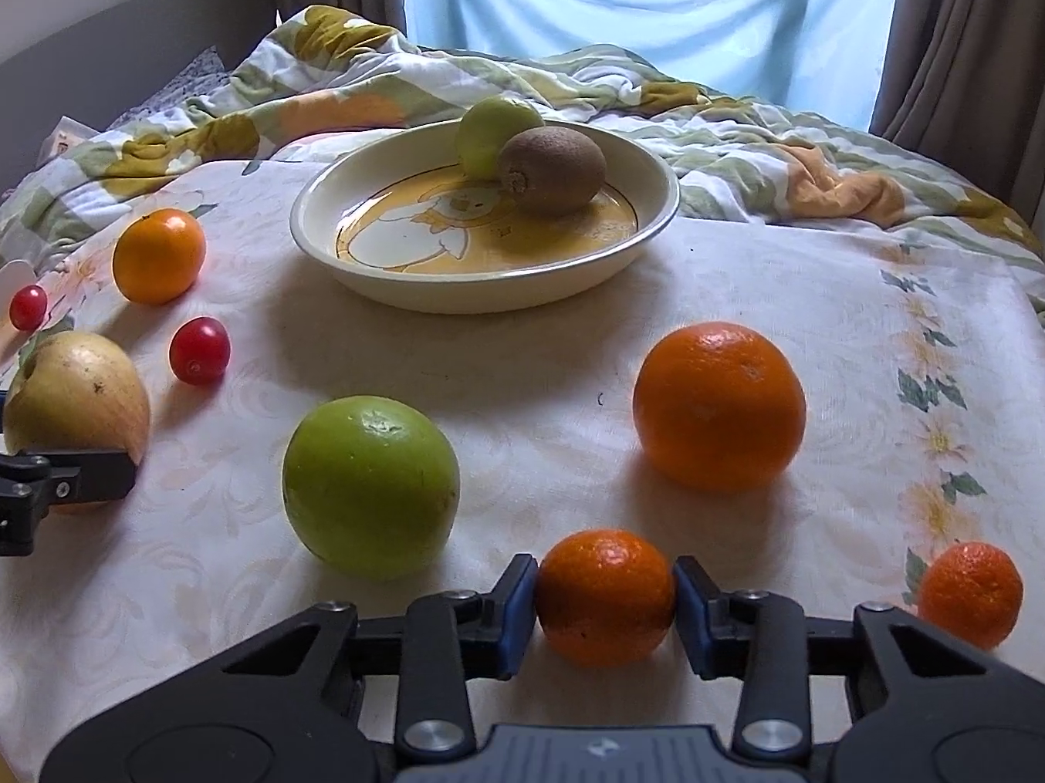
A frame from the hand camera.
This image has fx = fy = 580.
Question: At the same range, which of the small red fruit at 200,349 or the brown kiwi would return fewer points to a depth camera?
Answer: the small red fruit

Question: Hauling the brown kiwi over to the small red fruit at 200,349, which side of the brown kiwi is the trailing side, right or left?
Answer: right

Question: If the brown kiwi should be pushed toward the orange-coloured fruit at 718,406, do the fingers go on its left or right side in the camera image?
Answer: left

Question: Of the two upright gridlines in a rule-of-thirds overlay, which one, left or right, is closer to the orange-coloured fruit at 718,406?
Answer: right

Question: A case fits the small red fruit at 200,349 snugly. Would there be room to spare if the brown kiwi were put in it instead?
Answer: no

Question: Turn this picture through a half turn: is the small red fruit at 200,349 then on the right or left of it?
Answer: right

